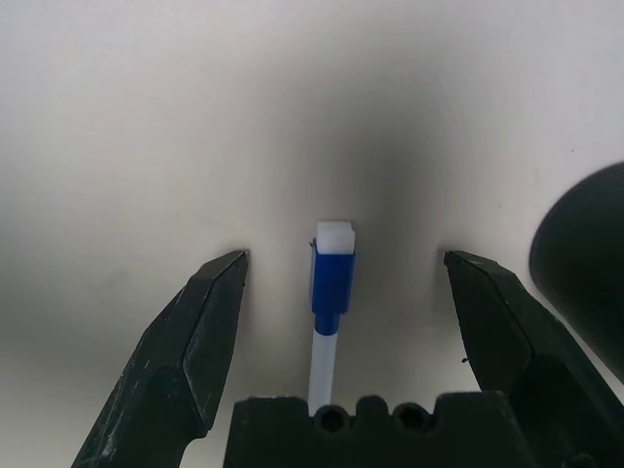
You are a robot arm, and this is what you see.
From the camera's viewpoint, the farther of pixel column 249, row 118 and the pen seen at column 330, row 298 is the pen seen at column 330, row 298.
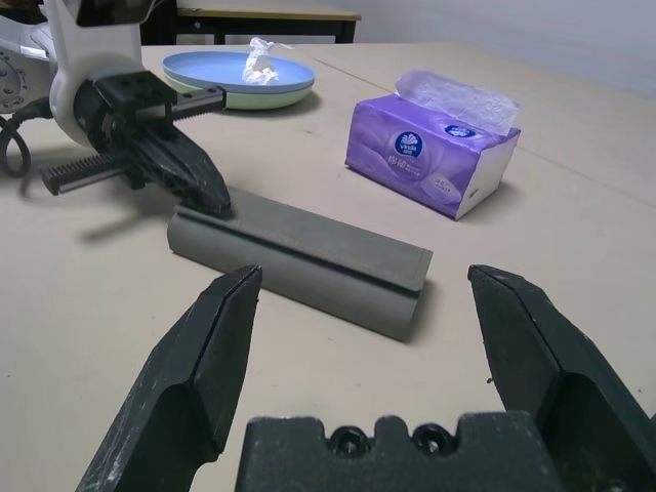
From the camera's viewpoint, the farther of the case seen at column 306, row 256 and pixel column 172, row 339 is the case seen at column 306, row 256.
